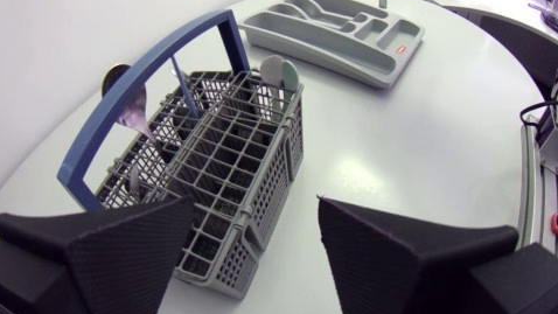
Checking pixel (361, 175) against the cutlery basket seen at (220, 166), the farther from the camera turns out to be pixel (361, 175).
As for pixel (347, 63) and pixel (299, 21), the farther away is pixel (299, 21).
From where the picture was taken, pixel (459, 199) is about 29.4cm away.
